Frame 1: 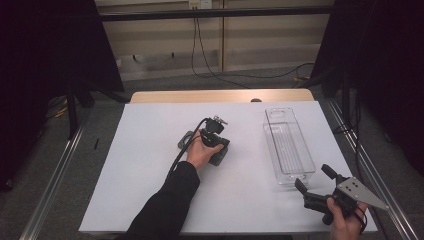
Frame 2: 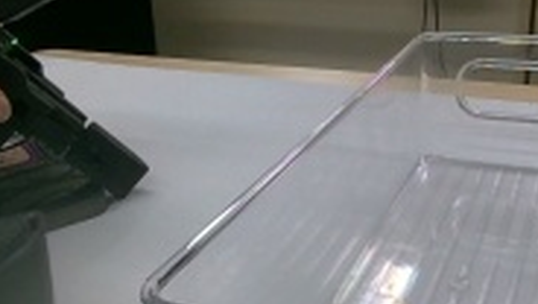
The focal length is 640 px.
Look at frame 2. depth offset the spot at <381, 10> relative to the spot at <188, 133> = 115 centimeters.
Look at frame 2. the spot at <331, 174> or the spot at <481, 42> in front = The spot at <331, 174>.
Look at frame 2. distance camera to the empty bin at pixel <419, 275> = 26 centimeters.
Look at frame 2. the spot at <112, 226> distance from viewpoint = 33 centimeters.
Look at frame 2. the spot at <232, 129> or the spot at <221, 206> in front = The spot at <221, 206>.
